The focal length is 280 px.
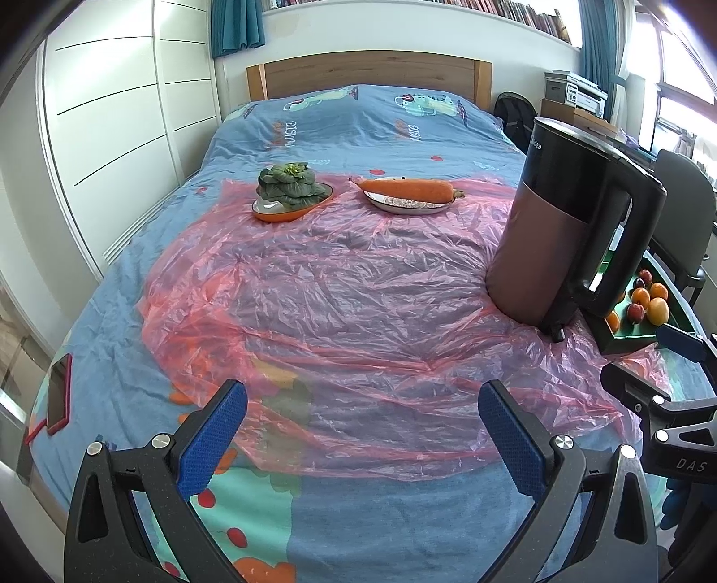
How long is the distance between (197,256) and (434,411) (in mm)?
428

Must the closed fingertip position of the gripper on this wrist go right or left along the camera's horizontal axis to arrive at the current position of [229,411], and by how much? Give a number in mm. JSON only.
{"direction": "left", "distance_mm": 52}

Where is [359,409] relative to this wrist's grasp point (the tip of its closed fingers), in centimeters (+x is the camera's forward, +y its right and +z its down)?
(10.4, 0.0, 6.1)

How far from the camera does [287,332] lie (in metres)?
0.299

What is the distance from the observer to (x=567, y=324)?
288mm

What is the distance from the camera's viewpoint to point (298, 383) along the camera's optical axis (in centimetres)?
25.5

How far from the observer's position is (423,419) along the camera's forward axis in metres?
0.224

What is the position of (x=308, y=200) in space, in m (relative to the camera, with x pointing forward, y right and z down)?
(0.510, -0.100, -0.201)

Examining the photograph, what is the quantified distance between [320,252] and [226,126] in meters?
1.144

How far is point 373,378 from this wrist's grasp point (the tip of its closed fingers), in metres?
0.133

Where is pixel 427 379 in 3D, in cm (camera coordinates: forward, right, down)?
(25.1, 6.5, 7.4)

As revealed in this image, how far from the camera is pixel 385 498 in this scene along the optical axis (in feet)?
0.580

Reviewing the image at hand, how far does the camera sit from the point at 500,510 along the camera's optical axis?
0.157 meters

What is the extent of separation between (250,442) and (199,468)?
6.59 inches

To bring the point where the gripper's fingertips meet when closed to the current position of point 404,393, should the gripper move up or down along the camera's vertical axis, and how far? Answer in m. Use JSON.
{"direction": "down", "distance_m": 0.050}

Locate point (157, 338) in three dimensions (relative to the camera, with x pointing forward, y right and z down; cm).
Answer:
(26.7, -24.6, 4.4)

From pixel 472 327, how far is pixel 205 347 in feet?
1.014

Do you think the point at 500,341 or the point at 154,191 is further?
the point at 154,191

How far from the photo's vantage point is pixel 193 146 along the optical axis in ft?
3.902

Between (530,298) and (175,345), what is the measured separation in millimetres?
428

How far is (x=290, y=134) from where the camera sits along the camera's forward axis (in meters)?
0.988

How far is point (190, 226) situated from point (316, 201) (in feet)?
0.926

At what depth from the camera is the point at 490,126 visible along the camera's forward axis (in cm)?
109.0

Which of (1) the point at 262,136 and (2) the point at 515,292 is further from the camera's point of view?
(1) the point at 262,136

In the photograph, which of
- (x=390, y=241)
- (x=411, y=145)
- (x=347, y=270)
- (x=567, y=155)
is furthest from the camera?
(x=411, y=145)

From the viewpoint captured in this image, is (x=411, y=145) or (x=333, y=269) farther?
(x=411, y=145)

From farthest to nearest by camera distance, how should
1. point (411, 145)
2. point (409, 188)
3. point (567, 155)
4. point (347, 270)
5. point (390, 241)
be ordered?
point (411, 145)
point (409, 188)
point (390, 241)
point (347, 270)
point (567, 155)
